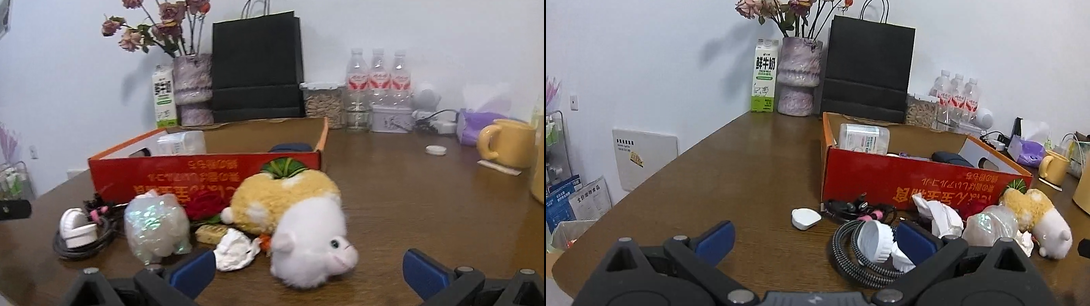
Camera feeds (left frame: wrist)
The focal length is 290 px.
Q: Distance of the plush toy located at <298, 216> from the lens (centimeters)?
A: 22.0
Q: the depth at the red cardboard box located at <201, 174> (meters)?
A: 0.313
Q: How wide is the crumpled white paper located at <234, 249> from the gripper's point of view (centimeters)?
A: 3.2
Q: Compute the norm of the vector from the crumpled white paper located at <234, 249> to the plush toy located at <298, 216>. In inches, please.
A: 2.4
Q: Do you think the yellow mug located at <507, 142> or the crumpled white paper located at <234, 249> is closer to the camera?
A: crumpled white paper
